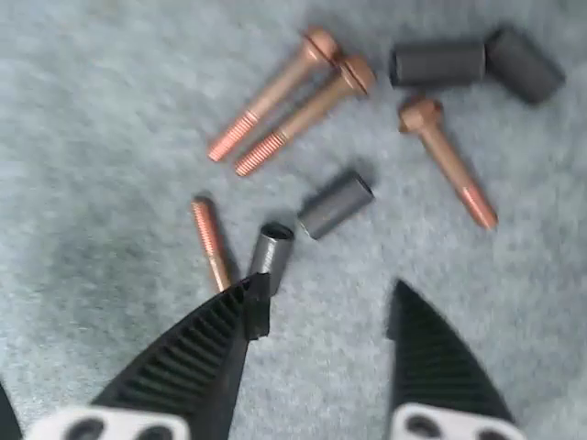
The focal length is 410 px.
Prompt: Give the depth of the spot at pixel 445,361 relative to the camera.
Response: 9 centimetres

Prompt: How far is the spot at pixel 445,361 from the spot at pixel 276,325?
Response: 15 centimetres

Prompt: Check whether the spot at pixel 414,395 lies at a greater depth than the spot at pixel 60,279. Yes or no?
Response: no

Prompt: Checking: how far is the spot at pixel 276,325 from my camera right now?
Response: 23 centimetres

